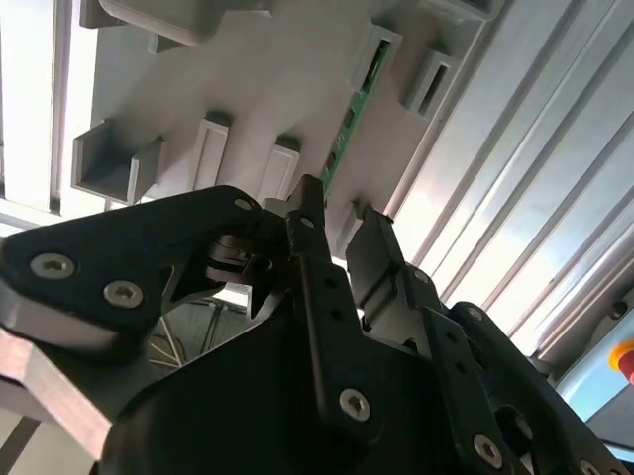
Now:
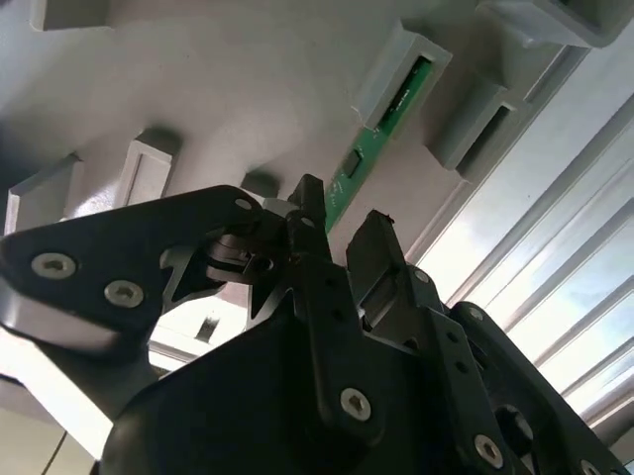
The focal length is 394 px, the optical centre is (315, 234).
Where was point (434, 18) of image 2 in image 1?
[391, 13]
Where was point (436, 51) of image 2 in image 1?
[391, 35]
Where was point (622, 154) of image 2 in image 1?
[545, 91]
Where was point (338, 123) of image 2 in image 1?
[336, 92]
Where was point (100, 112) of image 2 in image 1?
[177, 104]
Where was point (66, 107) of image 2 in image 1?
[155, 104]
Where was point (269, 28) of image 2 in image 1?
[284, 34]
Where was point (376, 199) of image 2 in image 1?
[370, 144]
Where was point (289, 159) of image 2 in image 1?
[306, 122]
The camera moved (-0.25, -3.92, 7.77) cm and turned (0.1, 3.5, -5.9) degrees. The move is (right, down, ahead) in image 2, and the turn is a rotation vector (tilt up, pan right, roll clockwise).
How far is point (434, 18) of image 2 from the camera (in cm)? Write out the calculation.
Same point in image 1: (391, 13)
Lens distortion: small
Corrected for the turn = (391, 13) rotated by (-0.1, -3.5, 5.9) degrees = (388, 24)
Shift in x = 388 − 434 = -46 px
Pixels from centre = 388 − 315 = 73 px
Depth = (focal length × move right − pixels from centre × move ahead) / shift = (394 × (-0.25) − 73 × 7.77) / (-46) = (-98.5 − 567.21) / (-46) = -665.71 / (-46) = 14.5 cm
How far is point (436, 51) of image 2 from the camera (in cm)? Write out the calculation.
Same point in image 1: (391, 35)
Lens distortion: small
Corrected for the turn = (391, 35) rotated by (-0.1, -3.5, 5.9) degrees = (386, 46)
Shift in x = 386 − 436 = -50 px
Pixels from centre = 386 − 315 = 71 px
Depth = (focal length × move right − pixels from centre × move ahead) / shift = (394 × (-0.25) − 71 × 7.77) / (-50) = (-98.5 − 551.67) / (-50) = -650.17 / (-50) = 13.0 cm
